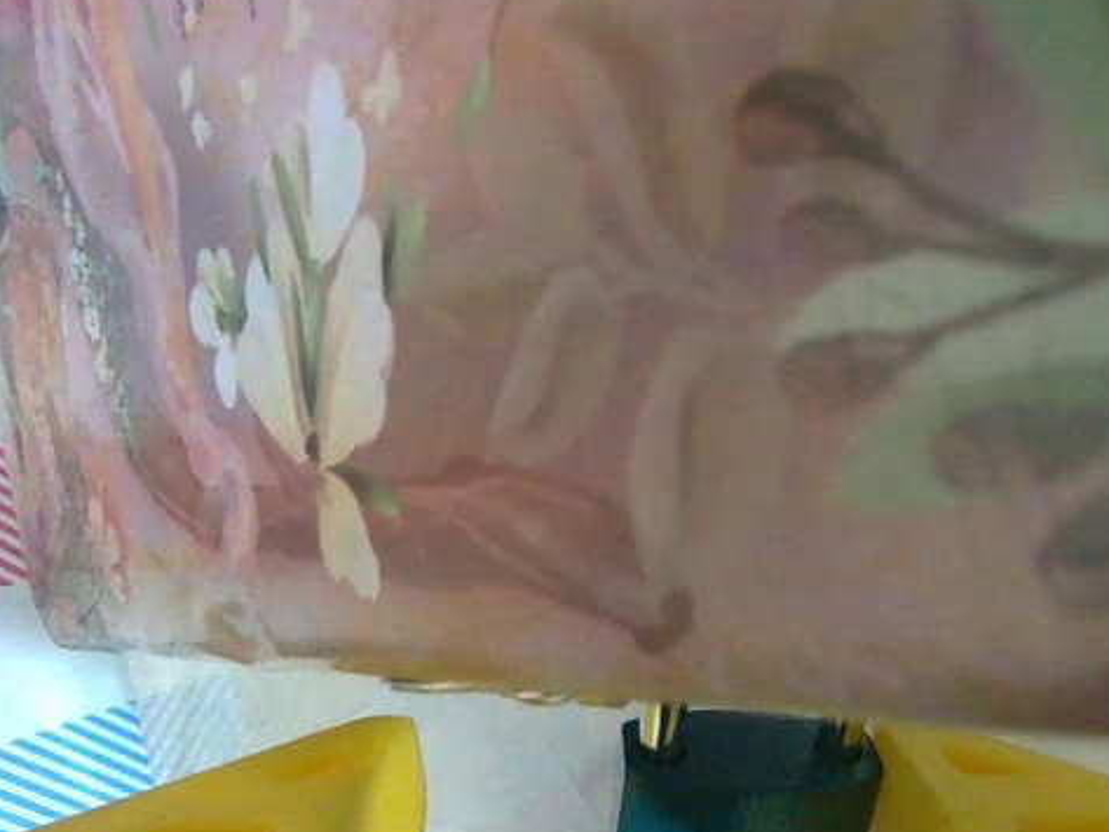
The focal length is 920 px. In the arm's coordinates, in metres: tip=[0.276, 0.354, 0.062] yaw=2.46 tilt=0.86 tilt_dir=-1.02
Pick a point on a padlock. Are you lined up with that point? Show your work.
Padlock: pixel (746, 809)
Going straight down, the gripper lands at: (639, 748)
Error right in the image: about 0.018 m
Error up in the image: about 0.006 m (measured parallel to the ground, though from here the point appears below the landing spot)
Image right, in the arm's axes = (cos(yaw), sin(yaw)) = (cos(2.46), sin(2.46)) = (-0.777, 0.630)
Image up, in the arm's axes = (-sin(yaw), cos(yaw)) = (-0.630, -0.777)
Move = error right * image right + error up * image up = 0.018 * (-0.777, 0.630) + 0.006 * (-0.630, -0.777) = (-0.018, 0.007) m
Target = tip + move = (0.276, 0.354) + (-0.018, 0.007) = (0.258, 0.361) m
Distance to move = sqrt((-0.018)^2 + 0.007^2) = 0.019 m
Lined up (within 0.02 m)? 0.019 < 0.02, so yes
